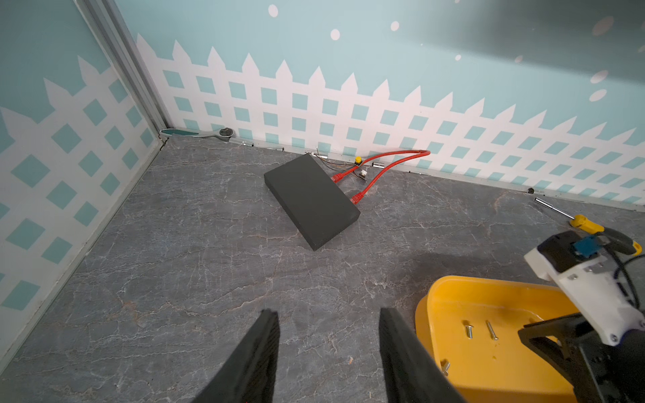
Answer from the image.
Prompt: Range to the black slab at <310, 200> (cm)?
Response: 38.9 centimetres.

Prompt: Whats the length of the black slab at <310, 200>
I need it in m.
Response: 0.159 metres.

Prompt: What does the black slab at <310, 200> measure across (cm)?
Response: 10.2 centimetres.

